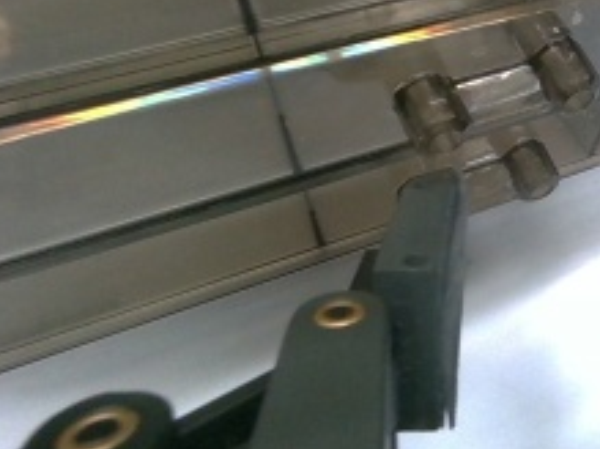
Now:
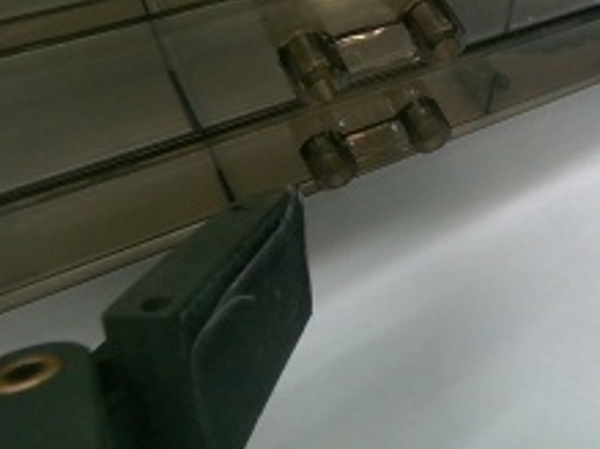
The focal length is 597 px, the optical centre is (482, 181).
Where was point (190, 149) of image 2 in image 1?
[285, 191]
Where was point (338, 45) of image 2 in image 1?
[460, 88]
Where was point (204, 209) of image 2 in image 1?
[288, 248]
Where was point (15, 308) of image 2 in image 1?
[88, 340]
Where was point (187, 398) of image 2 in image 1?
on the gripper
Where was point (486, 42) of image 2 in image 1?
out of view
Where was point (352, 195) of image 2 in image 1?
hidden
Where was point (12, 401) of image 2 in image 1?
on the gripper
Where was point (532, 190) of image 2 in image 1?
out of view
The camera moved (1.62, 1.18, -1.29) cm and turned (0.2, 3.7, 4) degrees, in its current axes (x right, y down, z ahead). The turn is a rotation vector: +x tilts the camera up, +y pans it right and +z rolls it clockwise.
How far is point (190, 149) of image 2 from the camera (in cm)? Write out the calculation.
Match in image 1: (285, 191)
Lens distortion: small
Corrected for the turn = (285, 191) rotated by (-0.2, -3.7, -4) degrees = (243, 209)
Shift in y = 209 - 149 = 60 px
Pixels from centre = 209 - 181 = 28 px
Depth = (focal length · move down - pixels from centre · move ahead) / shift = (597 · 1.18 - 28 · (-1.29)) / 60 = (704.46 - (-36.12)) / 60 = 740.58 / 60 = 12.3 cm
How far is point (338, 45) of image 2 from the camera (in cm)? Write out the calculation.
Match in image 1: (460, 88)
Lens distortion: small
Corrected for the turn = (460, 88) rotated by (-0.2, -3.7, -4) degrees = (415, 93)
Shift in x = 415 - 338 = 77 px
Pixels from centre = 415 - 482 = -67 px
Depth = (focal length · move right - pixels from centre · move ahead) / shift = (597 · 1.62 - (-67) · (-1.29)) / 77 = (967.14 - 86.43) / 77 = 880.71 / 77 = 11.4 cm
